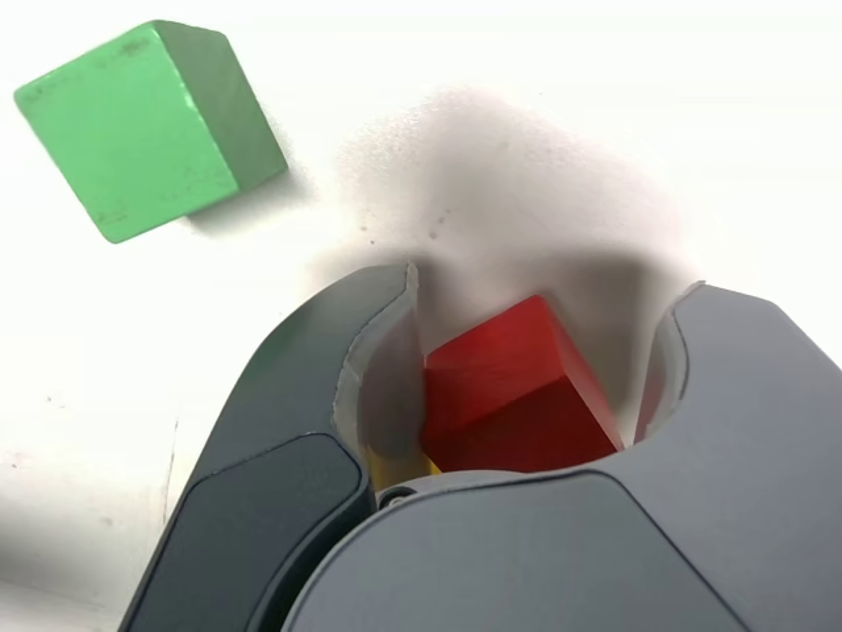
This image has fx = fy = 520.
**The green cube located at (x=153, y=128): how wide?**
5.4 cm

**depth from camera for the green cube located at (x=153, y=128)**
11.7 cm

